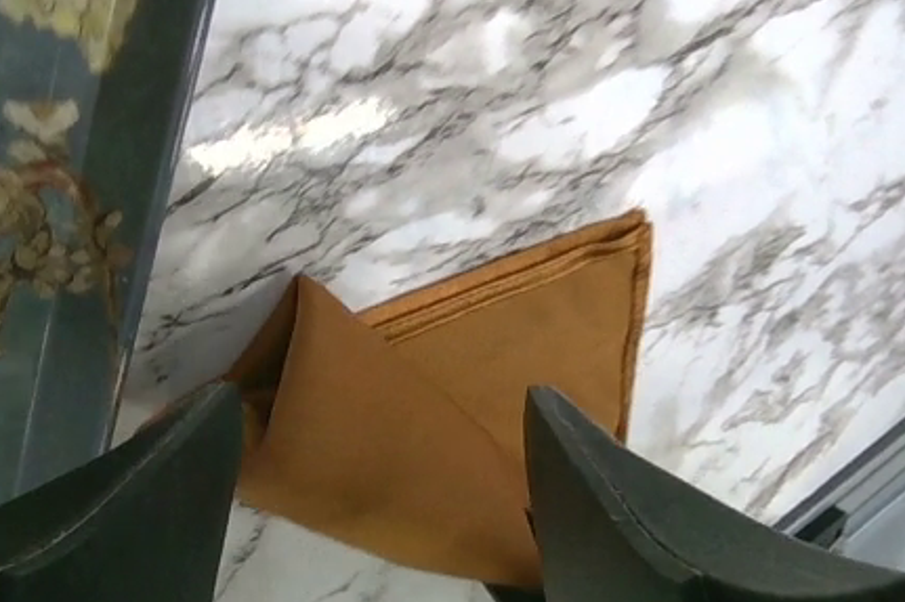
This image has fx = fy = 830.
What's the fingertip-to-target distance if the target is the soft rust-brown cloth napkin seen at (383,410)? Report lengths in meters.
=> around 0.078 m
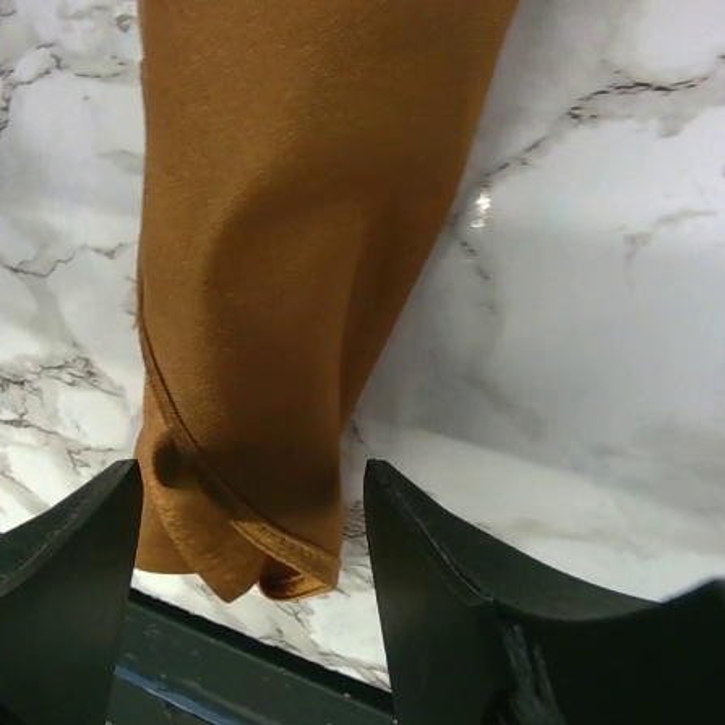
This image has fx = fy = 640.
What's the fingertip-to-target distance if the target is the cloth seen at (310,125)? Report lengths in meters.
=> around 0.080 m
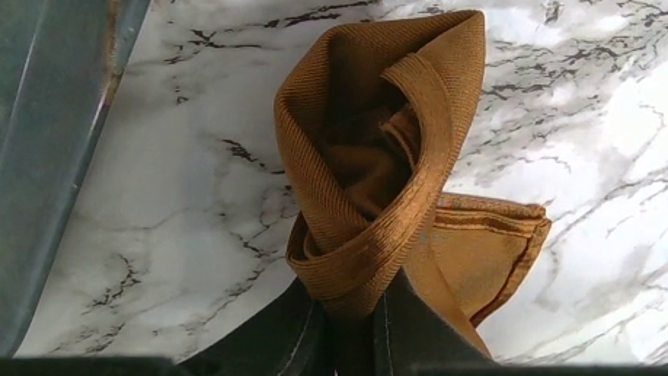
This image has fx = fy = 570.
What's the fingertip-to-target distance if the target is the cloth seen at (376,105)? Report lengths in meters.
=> around 0.042 m
